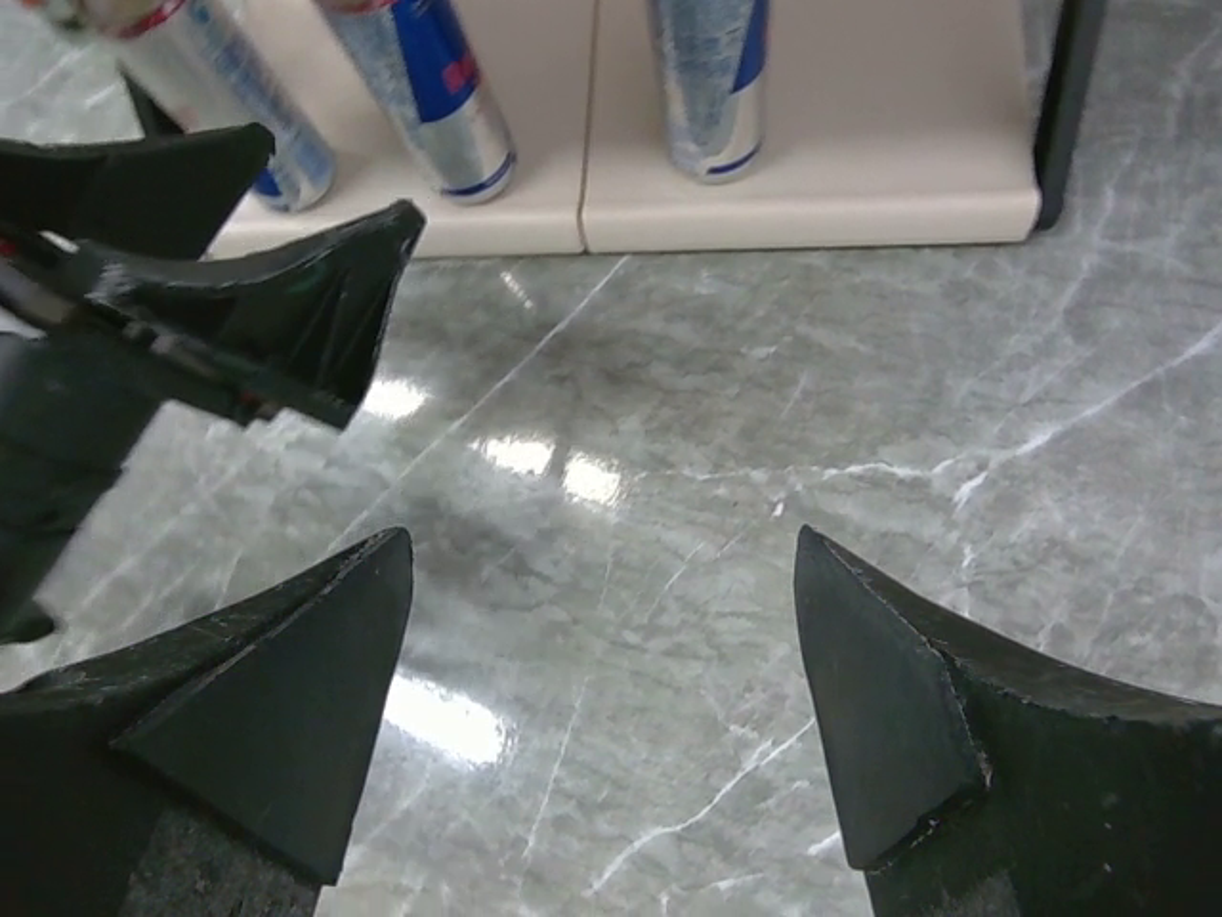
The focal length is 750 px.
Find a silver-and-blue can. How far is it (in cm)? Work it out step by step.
Location: (409, 48)
Edge pixels: (385, 111), (472, 56)
Span in the image = sqrt((472 - 385)**2 + (111 - 56)**2) = 103 px
Real span ~ 4.7 cm
Distance from the camera = focal length * real span / span in the image = 750 * 4.7 / 103 = 34.2 cm
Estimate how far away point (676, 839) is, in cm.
34.4
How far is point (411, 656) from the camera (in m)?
0.38
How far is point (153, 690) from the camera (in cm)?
7.2
